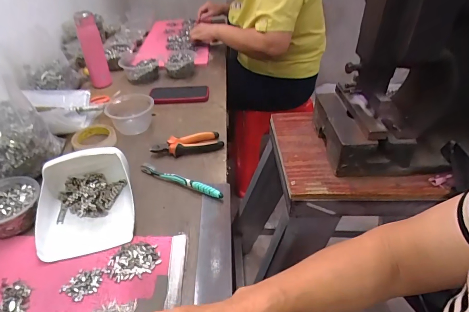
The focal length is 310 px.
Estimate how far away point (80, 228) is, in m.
0.486
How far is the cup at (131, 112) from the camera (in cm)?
76.3
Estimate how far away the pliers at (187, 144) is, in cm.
66.8
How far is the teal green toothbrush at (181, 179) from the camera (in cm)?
58.4
